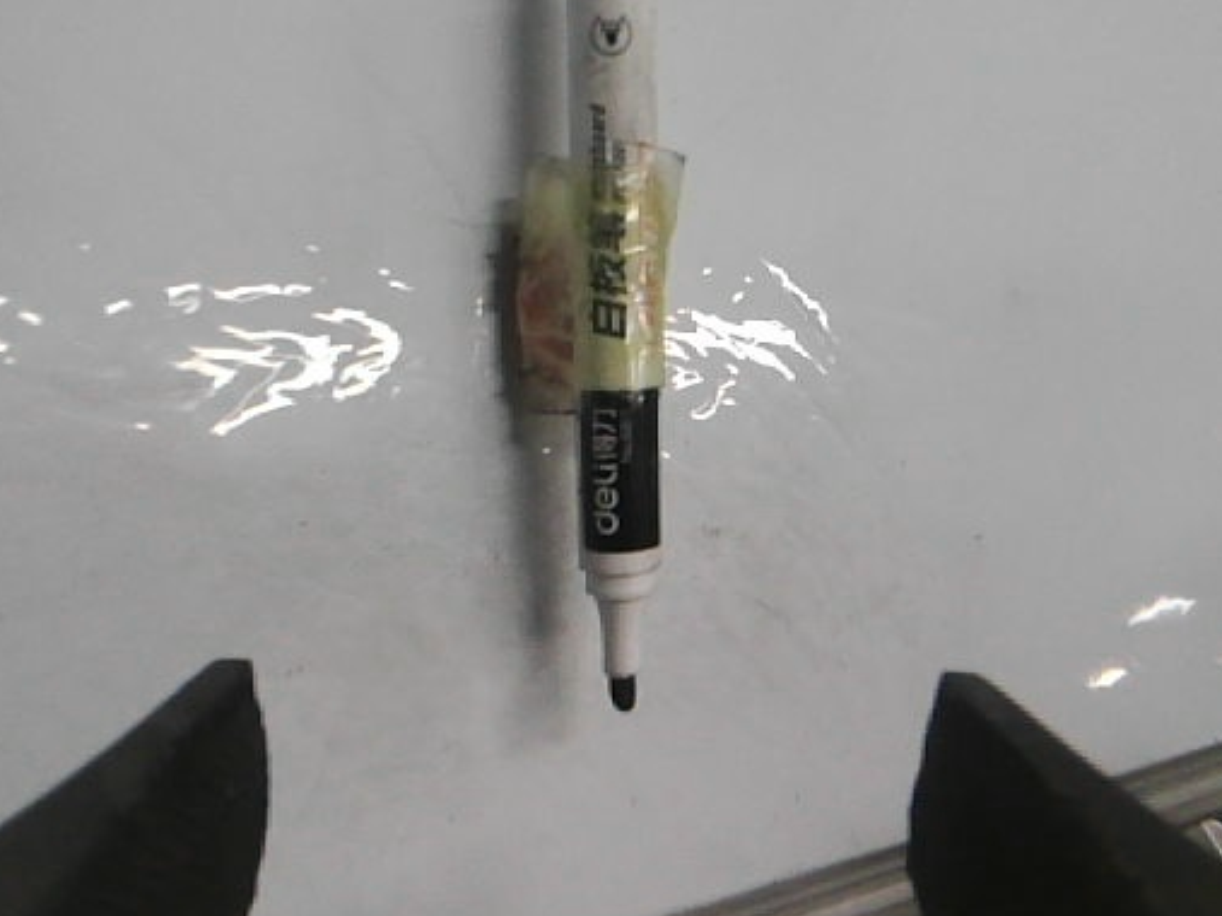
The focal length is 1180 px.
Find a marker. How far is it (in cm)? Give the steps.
Pixel: (618, 316)
Edges: (578, 304), (662, 302)
Span in the image = √((662 − 578)² + (304 − 302)²) = 84 px
True span ≈ 1.4 cm
Distance from the camera = focal length × true span ÷ span in the image = 1180 × 1.4 ÷ 84 = 19.7 cm
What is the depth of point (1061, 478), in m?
0.29
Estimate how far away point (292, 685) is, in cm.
20.1
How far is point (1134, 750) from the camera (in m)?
0.31
